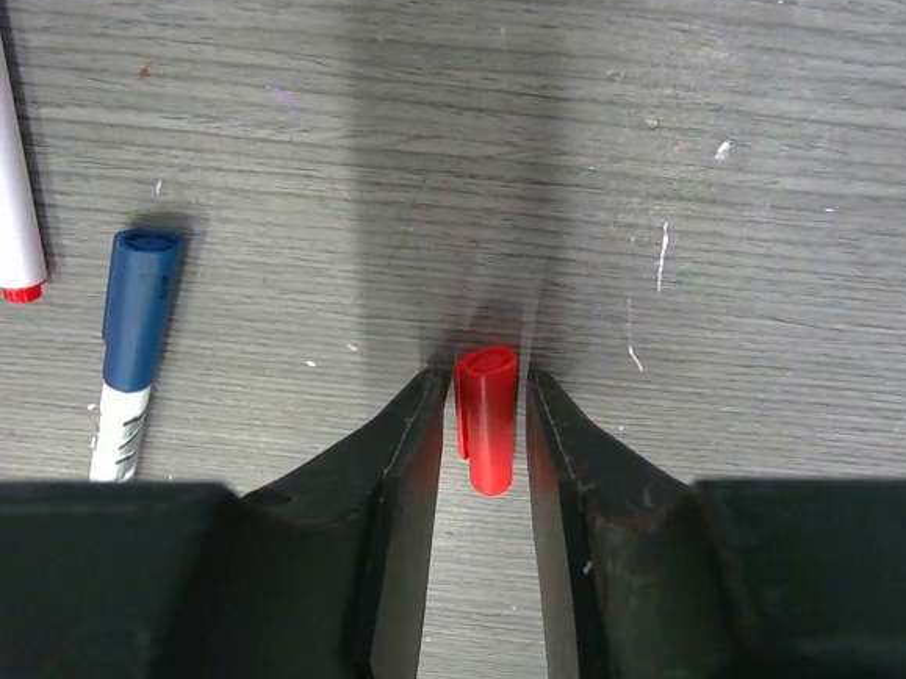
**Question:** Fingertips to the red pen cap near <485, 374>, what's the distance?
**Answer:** About 1.4 centimeters straight-line.

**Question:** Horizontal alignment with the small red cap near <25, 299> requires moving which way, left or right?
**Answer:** Hmm, left.

